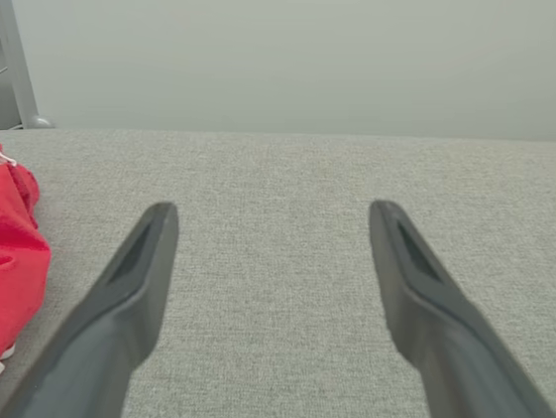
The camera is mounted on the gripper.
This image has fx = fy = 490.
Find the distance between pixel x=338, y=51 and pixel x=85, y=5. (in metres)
0.335 metres or so.
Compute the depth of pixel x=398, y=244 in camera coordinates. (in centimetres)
9.1 centimetres from the camera.
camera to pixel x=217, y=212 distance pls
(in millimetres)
Somewhere near 333 millimetres.
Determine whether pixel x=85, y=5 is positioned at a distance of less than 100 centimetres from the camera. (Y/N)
Y
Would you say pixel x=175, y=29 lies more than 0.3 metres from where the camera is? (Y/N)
Y
